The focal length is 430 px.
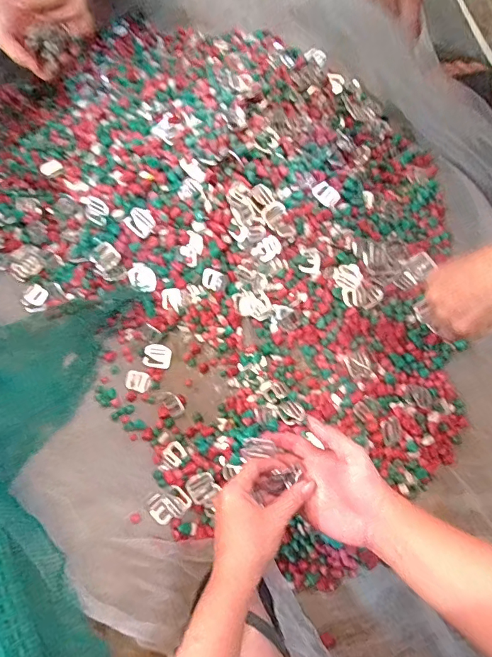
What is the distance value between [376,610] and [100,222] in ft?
1.948

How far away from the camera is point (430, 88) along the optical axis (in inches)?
25.88

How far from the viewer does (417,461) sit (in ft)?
1.758

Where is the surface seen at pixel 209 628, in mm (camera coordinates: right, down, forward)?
(-29, 240, 336)

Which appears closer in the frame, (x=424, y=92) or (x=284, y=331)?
(x=284, y=331)

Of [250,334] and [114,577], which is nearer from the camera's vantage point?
[114,577]

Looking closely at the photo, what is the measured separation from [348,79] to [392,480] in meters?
0.627

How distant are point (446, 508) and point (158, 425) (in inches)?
14.64

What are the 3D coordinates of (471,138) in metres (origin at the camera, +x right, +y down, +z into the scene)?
(0.333, -0.280, 0.635)

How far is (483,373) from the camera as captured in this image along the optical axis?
58.0 cm

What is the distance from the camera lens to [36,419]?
21.63 inches

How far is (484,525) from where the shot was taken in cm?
49.6

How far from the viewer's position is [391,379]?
57.0 centimetres

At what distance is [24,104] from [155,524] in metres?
0.686

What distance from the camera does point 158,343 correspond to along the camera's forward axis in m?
0.591

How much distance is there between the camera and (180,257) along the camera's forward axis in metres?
0.596

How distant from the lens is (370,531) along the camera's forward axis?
38.0 cm

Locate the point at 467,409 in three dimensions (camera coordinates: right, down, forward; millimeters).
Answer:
(296, 108, 567)

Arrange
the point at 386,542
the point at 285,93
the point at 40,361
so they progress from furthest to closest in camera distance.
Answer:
1. the point at 285,93
2. the point at 40,361
3. the point at 386,542

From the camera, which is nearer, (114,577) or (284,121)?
(114,577)

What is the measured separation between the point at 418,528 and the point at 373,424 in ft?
0.647

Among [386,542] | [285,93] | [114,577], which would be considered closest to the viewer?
[386,542]

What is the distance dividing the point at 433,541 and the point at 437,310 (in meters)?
0.194
